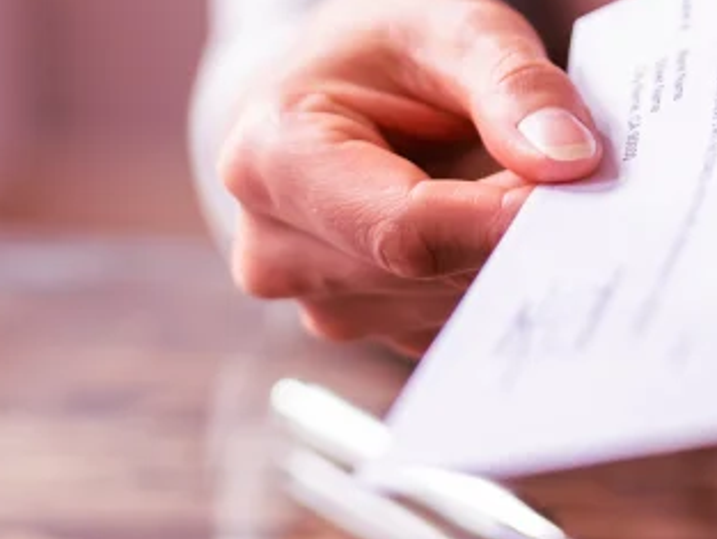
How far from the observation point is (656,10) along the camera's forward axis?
0.31 m

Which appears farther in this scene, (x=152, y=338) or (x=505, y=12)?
(x=152, y=338)

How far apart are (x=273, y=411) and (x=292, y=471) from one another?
0.21ft

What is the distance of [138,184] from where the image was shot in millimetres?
1677

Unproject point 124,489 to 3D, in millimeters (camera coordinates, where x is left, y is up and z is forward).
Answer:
(66, -62, 409)

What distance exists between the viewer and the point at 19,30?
2.24m

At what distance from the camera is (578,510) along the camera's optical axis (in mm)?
374

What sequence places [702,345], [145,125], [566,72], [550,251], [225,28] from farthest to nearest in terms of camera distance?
[145,125], [225,28], [566,72], [550,251], [702,345]

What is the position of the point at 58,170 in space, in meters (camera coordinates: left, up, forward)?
(0.41, 0.14, 1.93)

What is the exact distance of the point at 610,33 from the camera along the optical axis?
319 mm

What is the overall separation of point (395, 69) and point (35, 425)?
196mm

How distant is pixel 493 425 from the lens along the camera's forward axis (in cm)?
22

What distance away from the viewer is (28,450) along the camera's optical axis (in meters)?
0.45

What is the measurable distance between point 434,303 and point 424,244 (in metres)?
0.02

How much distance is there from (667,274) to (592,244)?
2cm

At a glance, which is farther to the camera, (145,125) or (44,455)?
(145,125)

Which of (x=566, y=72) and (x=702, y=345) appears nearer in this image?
(x=702, y=345)

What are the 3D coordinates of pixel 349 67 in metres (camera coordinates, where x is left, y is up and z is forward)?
(0.00, 0.05, 0.36)

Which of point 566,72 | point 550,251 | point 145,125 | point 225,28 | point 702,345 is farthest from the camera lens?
point 145,125

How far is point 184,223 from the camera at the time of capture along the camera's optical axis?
1322mm

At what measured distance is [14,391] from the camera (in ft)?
1.70

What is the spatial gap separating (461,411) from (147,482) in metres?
0.21

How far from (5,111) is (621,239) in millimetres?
2030
